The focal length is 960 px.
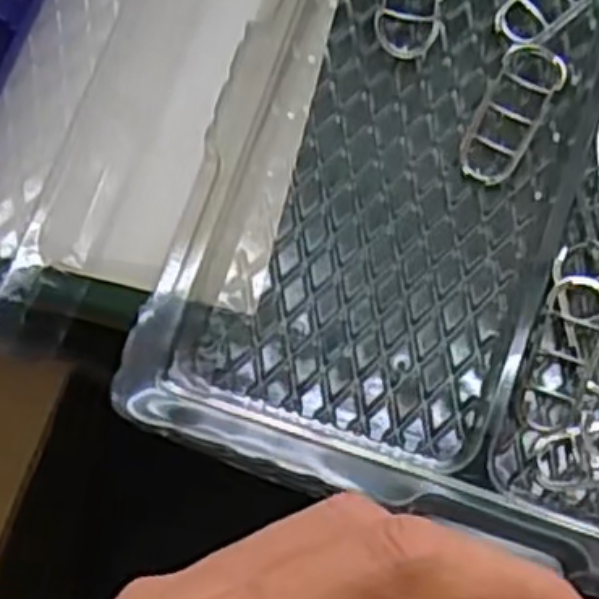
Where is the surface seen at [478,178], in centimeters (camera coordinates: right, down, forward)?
(6.2, -4.2, 32.8)

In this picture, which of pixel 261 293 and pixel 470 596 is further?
pixel 261 293

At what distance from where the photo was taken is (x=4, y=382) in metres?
0.559

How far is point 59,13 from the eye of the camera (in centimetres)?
35.5

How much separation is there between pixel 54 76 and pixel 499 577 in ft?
0.816

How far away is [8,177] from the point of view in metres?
0.351

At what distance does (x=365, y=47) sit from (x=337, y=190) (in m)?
0.051

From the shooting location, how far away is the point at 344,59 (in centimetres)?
34.1

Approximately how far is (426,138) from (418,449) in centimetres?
10.8

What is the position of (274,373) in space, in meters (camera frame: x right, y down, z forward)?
(-0.008, 0.025, 0.325)

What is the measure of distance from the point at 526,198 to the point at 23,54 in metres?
0.185

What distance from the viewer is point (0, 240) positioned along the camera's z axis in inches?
13.75

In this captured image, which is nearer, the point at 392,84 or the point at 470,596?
the point at 470,596

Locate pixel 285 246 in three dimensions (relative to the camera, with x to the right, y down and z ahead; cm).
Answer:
(-0.5, -1.8, 33.4)

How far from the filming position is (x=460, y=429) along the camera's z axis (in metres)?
0.317

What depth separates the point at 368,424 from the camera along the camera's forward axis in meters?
0.319

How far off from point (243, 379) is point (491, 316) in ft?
0.283

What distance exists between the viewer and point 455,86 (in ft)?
1.105

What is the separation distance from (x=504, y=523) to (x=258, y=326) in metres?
0.104

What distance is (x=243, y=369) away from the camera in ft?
1.065
